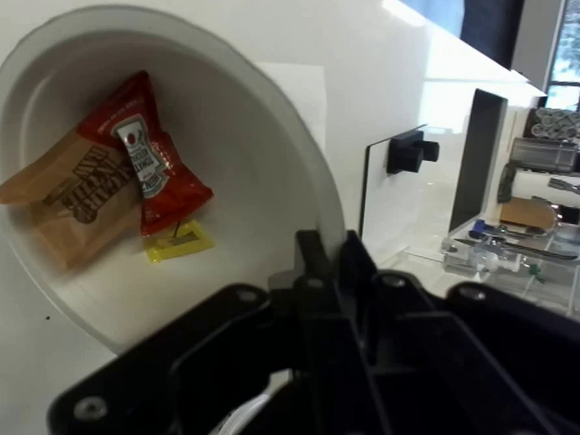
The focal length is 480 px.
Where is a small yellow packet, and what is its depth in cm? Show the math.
Location: (179, 241)
Opposite edges: (146, 252), (204, 232)
Apparent span = √((204 − 146)² + (252 − 232)²) = 61 px
Real span ≈ 3.1 cm
Distance from the camera = focal length × real span / apparent span = 480 × 3.1 / 61 = 24.4 cm
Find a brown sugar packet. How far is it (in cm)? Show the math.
Location: (75, 187)
Opposite edges: (34, 232), (128, 160)
Apparent span = √((128 − 34)² + (232 − 160)²) = 118 px
Real span ≈ 5.6 cm
Distance from the camera = focal length × real span / apparent span = 480 × 5.6 / 118 = 22.8 cm
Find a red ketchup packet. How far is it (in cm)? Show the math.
Location: (122, 127)
Opposite edges: (108, 96), (184, 217)
Apparent span = √((184 − 108)² + (217 − 96)²) = 143 px
Real span ≈ 6.2 cm
Distance from the camera = focal length × real span / apparent span = 480 × 6.2 / 143 = 20.8 cm
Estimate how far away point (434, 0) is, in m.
2.65
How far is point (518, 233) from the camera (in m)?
1.62
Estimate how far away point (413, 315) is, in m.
0.11
